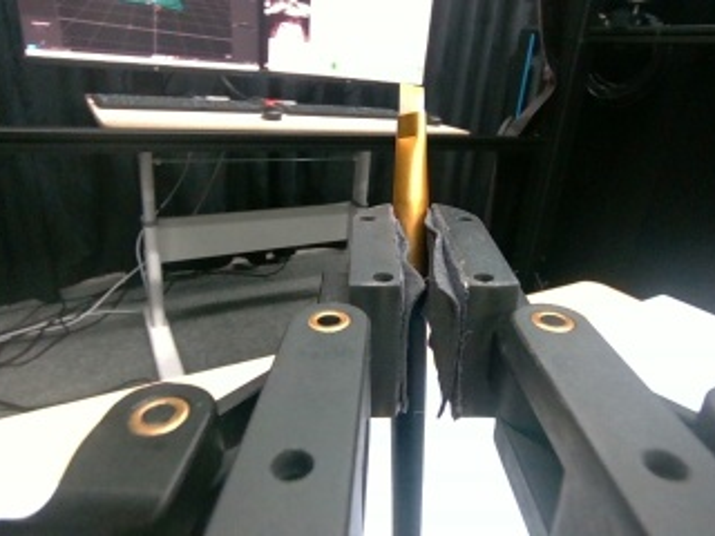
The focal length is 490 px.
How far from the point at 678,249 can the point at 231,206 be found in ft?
4.893

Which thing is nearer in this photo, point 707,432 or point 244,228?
point 707,432

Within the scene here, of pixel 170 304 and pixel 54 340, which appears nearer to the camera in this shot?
pixel 54 340

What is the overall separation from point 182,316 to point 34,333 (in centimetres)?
46.9

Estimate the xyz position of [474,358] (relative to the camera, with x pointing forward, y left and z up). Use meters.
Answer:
(0.084, -0.021, -0.016)

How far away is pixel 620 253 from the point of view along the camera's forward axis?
4.174 feet

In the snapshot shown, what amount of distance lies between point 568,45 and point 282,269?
147.1cm

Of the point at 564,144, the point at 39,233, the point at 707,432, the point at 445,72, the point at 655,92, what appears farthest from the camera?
the point at 445,72

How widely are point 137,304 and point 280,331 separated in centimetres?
61.0

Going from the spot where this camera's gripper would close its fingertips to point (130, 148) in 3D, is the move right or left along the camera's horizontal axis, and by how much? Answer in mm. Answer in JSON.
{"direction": "left", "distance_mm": 439}

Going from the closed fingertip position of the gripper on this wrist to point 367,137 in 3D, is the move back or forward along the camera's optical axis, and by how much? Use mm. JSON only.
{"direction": "forward", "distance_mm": 1063}

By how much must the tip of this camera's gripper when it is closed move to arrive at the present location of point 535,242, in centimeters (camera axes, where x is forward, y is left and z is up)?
(131.8, -51.7, 7.9)

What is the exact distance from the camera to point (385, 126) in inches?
55.67

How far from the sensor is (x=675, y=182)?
3.715 feet

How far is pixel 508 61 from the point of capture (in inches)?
92.70

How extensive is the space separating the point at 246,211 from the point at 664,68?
4.392 feet

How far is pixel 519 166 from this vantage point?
1408mm

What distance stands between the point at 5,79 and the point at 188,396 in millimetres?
1847

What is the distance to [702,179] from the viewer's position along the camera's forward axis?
3.542 ft

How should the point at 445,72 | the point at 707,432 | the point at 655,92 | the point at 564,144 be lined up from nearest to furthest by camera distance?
the point at 707,432 < the point at 655,92 < the point at 564,144 < the point at 445,72

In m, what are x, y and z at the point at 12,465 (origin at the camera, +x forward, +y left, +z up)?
(0.311, 0.217, -0.124)

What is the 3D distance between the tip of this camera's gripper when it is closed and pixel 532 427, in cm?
4.6

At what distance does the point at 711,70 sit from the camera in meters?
1.044

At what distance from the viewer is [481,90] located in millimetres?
2361

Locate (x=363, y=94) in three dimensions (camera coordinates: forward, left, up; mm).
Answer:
(1877, -23, 670)

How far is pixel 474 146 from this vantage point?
1300 mm

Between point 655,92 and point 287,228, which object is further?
point 287,228
